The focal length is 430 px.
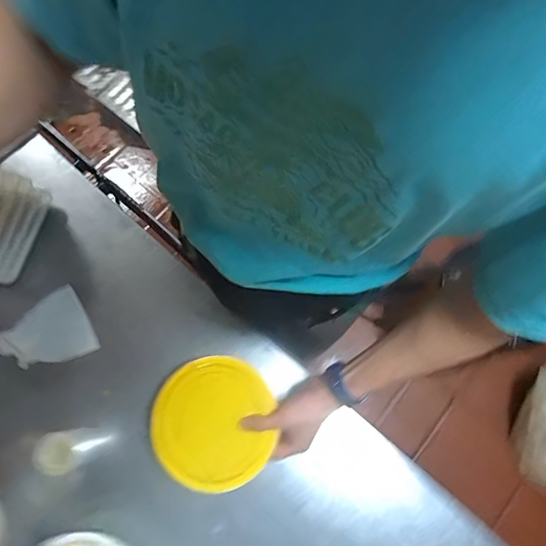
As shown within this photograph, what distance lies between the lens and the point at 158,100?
1.107 feet

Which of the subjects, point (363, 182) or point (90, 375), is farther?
point (90, 375)

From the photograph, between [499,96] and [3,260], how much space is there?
682 millimetres

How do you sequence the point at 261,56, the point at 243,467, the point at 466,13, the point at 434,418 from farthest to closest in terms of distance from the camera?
the point at 434,418, the point at 243,467, the point at 261,56, the point at 466,13

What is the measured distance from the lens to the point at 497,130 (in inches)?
9.14

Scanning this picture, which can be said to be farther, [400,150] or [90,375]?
[90,375]

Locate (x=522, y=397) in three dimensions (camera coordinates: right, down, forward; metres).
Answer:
(0.763, 0.379, 1.332)

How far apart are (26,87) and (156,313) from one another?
38.3 centimetres

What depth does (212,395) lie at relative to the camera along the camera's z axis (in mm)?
591

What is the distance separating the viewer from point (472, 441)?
150.4 cm

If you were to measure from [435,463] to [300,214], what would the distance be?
4.737 feet

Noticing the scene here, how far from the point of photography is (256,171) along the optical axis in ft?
1.113

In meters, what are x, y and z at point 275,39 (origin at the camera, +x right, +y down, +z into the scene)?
(0.001, -0.127, 0.230)

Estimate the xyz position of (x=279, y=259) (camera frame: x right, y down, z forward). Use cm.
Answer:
(0.6, -1.5, 44.2)

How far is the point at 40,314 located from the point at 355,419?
1.699 feet

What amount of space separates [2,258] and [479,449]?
151.8cm

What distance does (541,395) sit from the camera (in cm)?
130.0

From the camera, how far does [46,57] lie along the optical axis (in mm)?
422

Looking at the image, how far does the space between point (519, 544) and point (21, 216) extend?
1599 mm

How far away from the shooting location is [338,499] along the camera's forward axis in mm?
642

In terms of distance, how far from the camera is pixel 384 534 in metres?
0.628

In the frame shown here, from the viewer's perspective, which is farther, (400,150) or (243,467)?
(243,467)

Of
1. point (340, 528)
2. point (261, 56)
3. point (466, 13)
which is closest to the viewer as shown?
point (466, 13)
